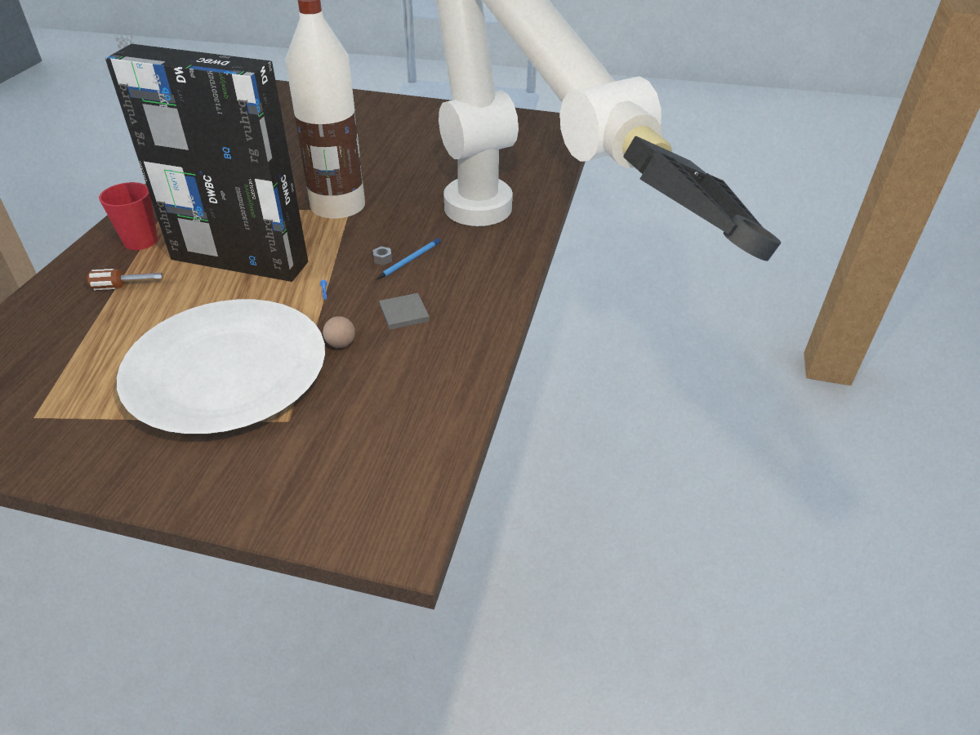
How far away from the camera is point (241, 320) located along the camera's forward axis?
3.208 ft

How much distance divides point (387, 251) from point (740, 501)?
3.571 feet

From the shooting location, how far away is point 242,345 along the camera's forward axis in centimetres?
95.1

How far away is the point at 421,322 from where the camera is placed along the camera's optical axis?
3.262 ft

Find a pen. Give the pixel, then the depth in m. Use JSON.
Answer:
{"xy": [409, 258], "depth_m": 1.094}

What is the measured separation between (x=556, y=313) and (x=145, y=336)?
4.821 feet

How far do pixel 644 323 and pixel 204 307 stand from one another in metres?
1.50

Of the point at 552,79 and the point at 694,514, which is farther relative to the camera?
the point at 694,514

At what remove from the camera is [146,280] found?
1.04 metres

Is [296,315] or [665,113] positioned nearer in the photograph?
[296,315]

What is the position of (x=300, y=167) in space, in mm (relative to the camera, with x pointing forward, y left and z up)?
(1309, 330, 349)

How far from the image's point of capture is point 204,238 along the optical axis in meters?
1.05

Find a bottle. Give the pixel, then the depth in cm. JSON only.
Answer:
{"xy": [325, 115], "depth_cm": 107.2}

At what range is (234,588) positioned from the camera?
5.136ft

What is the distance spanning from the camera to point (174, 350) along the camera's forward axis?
0.94 meters

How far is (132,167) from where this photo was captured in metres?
2.90

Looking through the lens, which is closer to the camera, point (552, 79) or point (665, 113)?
point (552, 79)

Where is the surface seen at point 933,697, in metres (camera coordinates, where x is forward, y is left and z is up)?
(1.414, -0.832, -0.619)

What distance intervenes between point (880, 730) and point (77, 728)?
1.45m
